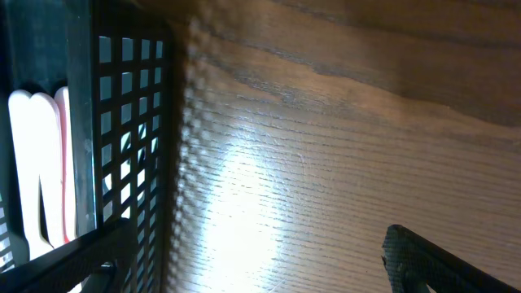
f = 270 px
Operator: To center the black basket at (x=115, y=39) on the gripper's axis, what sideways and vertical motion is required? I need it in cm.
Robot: 5.4 centimeters to the left, then 6.6 centimeters up.
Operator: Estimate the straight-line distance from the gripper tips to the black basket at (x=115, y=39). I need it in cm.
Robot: 9.2 centimeters.
